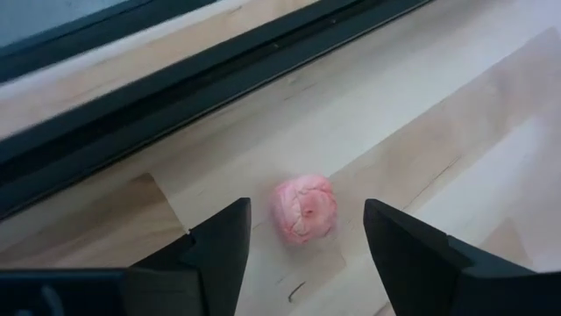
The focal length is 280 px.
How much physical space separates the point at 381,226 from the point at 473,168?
0.426 ft

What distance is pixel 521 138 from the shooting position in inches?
7.74

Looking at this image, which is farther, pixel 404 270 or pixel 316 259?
pixel 316 259

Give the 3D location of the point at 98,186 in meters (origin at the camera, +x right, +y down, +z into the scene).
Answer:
(-0.076, 0.011, 0.117)

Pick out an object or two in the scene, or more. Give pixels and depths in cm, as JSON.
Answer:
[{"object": "black rail", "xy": [175, 96], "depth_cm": 12.6}]

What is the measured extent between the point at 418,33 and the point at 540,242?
16.8 centimetres

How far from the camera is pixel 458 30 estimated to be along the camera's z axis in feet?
0.601

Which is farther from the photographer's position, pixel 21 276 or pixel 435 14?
pixel 435 14

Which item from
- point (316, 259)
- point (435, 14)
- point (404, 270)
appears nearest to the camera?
point (404, 270)

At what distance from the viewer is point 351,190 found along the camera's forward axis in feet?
0.503

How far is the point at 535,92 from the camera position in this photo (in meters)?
0.203

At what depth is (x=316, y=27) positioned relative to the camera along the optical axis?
0.485 feet

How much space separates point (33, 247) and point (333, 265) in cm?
13.1

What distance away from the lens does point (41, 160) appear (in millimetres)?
107

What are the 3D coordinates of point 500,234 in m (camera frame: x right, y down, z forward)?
(0.144, 0.049, 0.186)

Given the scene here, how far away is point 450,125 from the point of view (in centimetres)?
17.7

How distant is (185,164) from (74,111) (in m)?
0.048

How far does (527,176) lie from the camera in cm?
19.6
